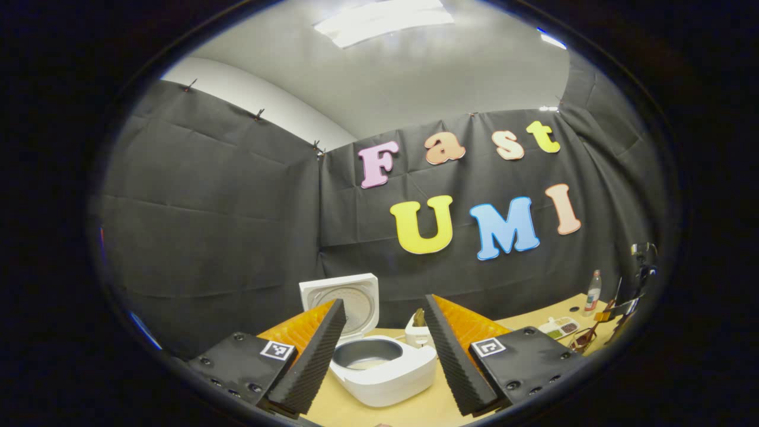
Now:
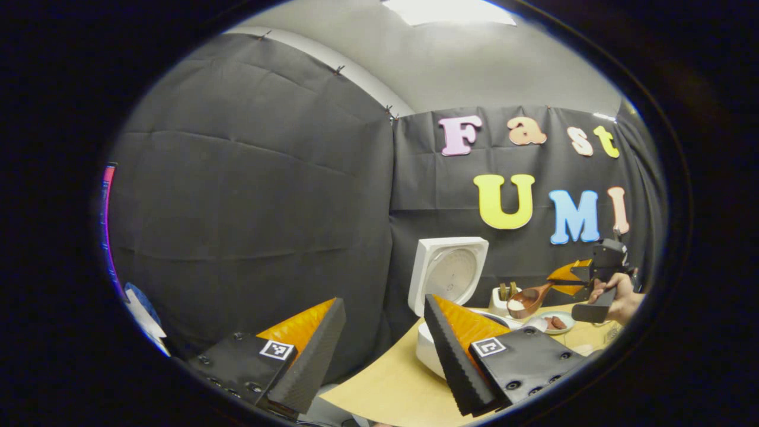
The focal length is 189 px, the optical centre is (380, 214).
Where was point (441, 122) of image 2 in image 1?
[360, 153]
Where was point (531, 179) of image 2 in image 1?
[448, 199]
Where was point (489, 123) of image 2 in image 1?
[406, 146]
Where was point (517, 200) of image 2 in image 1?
[435, 223]
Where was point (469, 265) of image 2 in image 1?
[362, 300]
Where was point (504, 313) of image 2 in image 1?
[415, 339]
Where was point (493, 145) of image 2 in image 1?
[410, 169]
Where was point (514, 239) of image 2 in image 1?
[440, 261]
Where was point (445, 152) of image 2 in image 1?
[363, 184]
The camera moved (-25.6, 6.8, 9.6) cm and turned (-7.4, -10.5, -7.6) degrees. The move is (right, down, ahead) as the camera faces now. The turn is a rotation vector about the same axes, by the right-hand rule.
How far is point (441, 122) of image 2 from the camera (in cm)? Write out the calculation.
In image 1: (360, 153)
Lens distortion: too large to triangulate
Depth ≈ 113.3 cm
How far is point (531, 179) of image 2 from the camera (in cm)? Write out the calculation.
In image 1: (448, 199)
Lens distortion: too large to triangulate
Depth ≈ 77.5 cm
